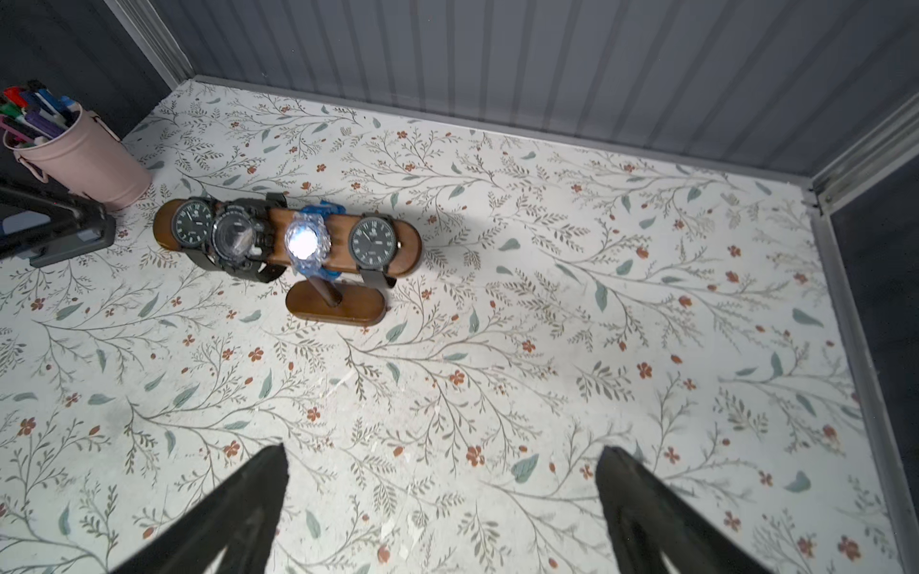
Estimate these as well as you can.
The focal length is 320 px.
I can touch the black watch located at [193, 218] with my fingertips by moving 227 mm to the left, 7 mm up and 215 mm forward.
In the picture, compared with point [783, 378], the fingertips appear lower.
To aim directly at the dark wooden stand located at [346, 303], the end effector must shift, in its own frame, down.
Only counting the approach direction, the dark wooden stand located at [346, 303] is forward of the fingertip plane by 282 mm.
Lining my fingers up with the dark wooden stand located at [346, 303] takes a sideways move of 126 mm to the left.
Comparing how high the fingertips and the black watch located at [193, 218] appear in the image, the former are lower.
